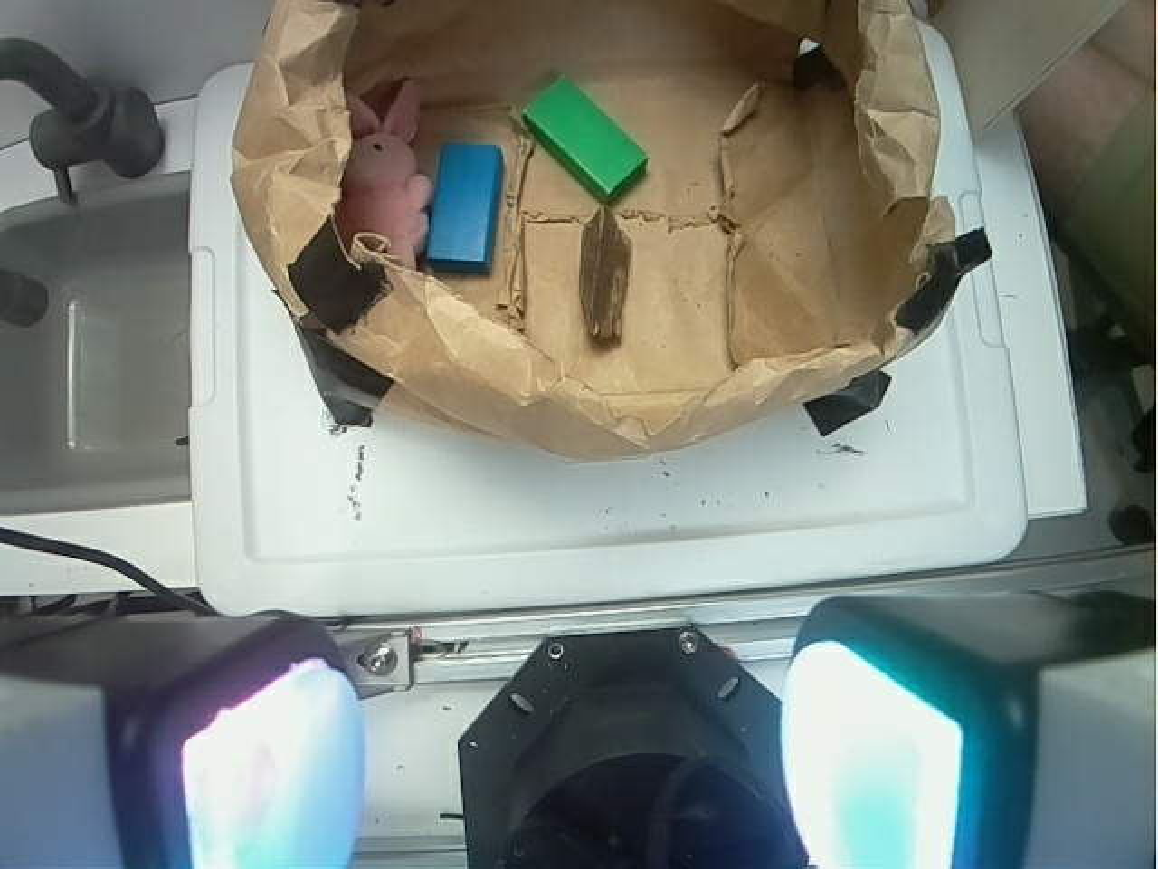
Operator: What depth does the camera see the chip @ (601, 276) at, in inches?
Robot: 11.3 in
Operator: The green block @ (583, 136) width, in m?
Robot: 0.033 m
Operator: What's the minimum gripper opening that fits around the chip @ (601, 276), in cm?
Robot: 2.4 cm
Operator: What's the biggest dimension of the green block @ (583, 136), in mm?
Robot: 64 mm
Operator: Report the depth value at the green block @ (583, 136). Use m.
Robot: 0.292 m
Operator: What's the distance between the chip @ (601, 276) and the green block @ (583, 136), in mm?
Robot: 72 mm
